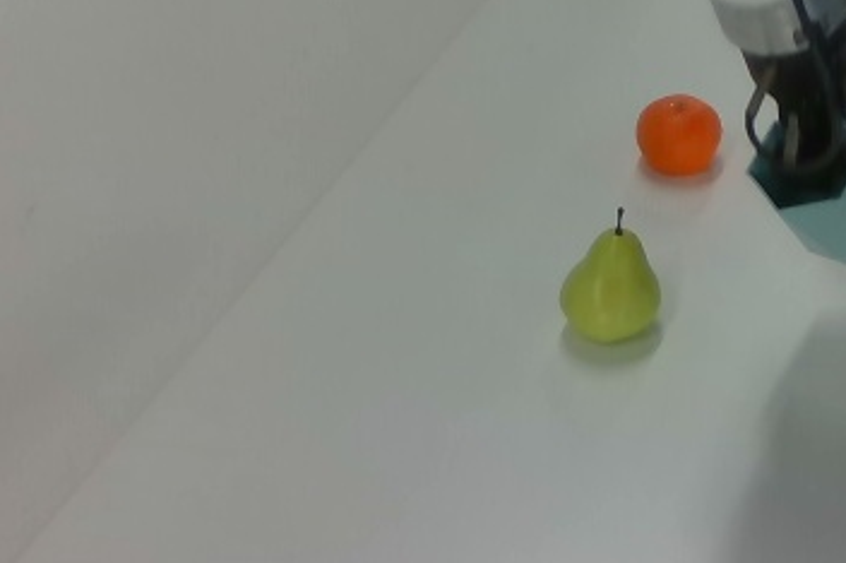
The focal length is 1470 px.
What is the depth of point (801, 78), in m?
0.94
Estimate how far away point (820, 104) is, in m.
0.99
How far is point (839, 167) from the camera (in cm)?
105.3
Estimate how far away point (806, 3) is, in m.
0.88
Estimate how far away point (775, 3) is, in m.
0.88
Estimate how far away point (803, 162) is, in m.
0.98
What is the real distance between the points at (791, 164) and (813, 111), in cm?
3.8
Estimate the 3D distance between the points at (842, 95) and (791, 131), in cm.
5.6
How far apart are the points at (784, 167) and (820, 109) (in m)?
0.05
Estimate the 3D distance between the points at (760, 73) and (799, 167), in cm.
7.2
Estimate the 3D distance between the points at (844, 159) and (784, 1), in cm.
20.3
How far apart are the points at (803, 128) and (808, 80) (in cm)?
4.4
